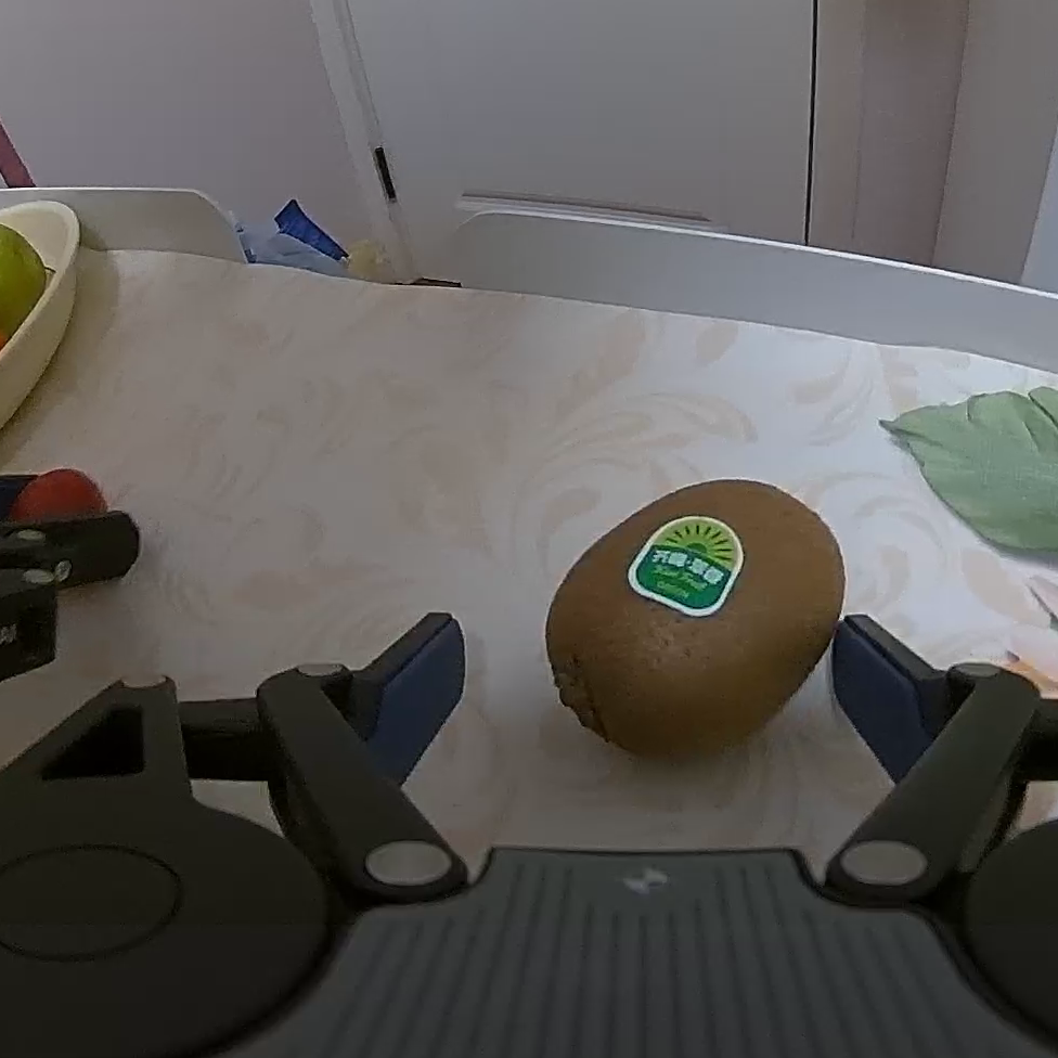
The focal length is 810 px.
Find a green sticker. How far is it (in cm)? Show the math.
Location: (688, 566)
Edges: (646, 543), (734, 582)
Size in pixels = √((734 − 646)² + (582 − 543)²) = 96 px
True size ≈ 1.8 cm
Distance = focal length × true size / size in pixels = 810 × 1.8 / 96 = 15.2 cm
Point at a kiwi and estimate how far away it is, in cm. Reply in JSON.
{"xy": [688, 673], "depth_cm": 13.4}
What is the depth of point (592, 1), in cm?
102.8
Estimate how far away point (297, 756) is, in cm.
7.1
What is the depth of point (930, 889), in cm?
5.3
